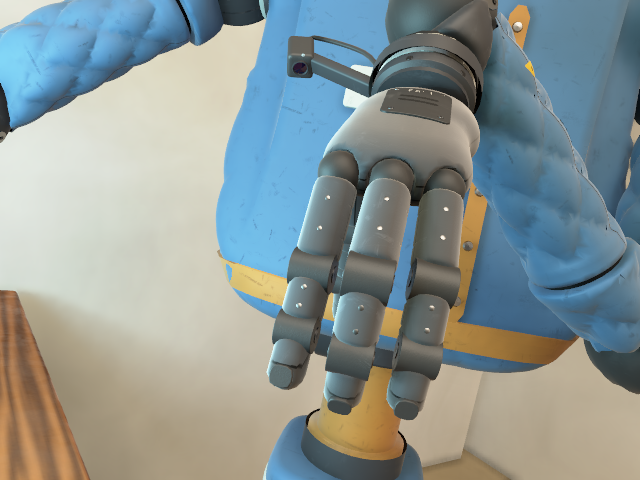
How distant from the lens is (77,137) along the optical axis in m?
1.153

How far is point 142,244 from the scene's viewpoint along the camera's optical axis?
1.288 meters

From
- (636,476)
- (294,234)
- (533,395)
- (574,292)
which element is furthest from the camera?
(533,395)

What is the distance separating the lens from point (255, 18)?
589mm

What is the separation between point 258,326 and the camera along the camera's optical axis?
1545mm

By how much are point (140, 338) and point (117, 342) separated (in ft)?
0.190

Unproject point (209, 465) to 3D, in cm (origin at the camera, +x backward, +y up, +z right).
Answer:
(-154.4, -68.3, -33.5)

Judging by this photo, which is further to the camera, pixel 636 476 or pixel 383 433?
pixel 636 476

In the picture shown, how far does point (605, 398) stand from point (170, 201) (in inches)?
70.45

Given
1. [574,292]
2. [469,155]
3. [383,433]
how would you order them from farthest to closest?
[383,433] → [574,292] → [469,155]

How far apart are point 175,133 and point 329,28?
0.879m

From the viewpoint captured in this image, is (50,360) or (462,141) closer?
(462,141)

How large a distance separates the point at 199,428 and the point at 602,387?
60.77 inches

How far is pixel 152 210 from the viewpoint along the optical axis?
50.62 inches

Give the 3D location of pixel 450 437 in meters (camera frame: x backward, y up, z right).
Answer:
(-2.266, -0.878, 0.580)

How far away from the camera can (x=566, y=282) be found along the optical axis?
13.87 inches

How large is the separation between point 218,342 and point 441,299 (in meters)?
1.360

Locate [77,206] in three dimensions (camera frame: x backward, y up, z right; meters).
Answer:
(-1.182, 0.078, -0.562)

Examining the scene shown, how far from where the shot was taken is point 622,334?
0.363 m

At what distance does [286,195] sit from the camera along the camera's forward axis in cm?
50.1

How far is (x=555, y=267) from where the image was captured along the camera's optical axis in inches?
13.84

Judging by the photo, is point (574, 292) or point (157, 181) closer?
point (574, 292)

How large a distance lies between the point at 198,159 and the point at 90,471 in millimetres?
861
